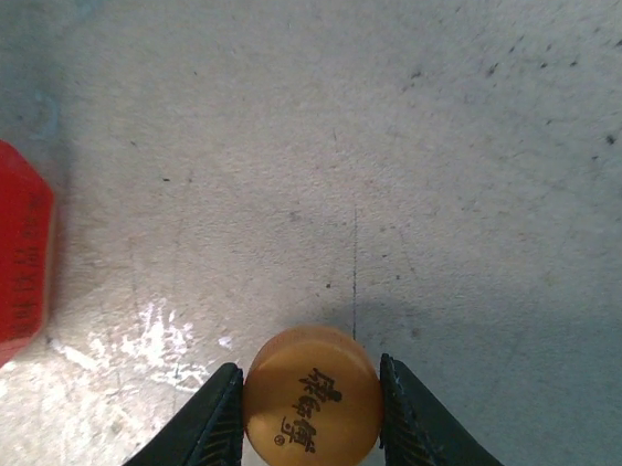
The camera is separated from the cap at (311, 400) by 8.8 centimetres.
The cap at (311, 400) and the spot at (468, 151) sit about 7.8 centimetres from each other.
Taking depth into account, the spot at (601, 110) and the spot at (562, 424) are 8.5 centimetres apart.
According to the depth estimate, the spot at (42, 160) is 12.2 centimetres from the camera.
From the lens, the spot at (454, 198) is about 11.8 centimetres away.
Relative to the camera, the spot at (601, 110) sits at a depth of 11.9 centimetres.
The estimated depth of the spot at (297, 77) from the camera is 12.3 centimetres.
